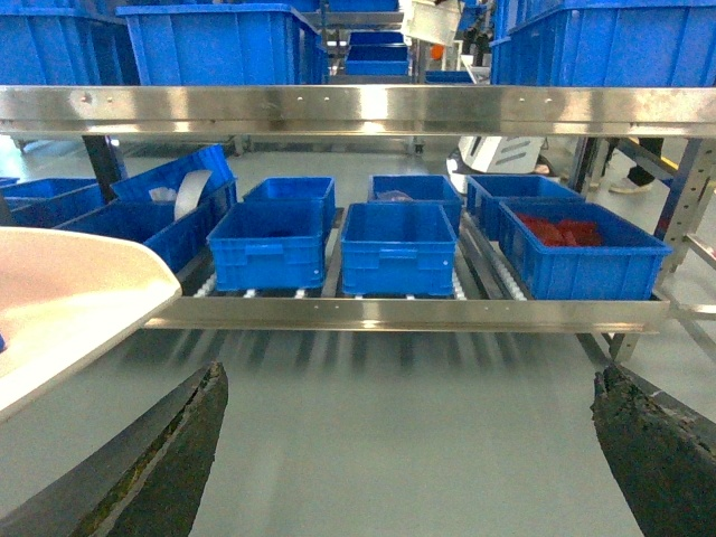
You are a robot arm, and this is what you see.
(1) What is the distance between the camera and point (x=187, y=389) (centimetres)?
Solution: 8.8 centimetres or so.
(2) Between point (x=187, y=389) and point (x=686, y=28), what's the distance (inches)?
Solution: It comes to 45.1 inches.
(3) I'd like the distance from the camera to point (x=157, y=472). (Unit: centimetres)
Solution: 7.2 centimetres from the camera.
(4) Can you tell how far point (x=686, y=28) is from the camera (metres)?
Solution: 0.870 metres from the camera.
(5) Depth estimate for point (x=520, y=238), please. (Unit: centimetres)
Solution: It's about 134.8 centimetres away.
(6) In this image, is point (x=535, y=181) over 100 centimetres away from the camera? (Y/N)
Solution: Y
